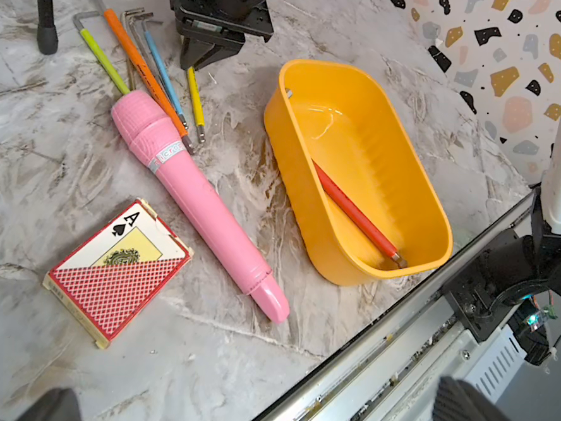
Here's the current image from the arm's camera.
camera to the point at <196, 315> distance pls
35.8 centimetres.
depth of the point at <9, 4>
37.5 centimetres.
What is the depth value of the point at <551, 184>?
43.7 centimetres.
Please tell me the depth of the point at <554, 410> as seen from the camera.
53.7 centimetres.
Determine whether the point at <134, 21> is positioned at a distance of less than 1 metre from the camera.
Yes.
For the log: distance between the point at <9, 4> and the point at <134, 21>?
12.0 centimetres.
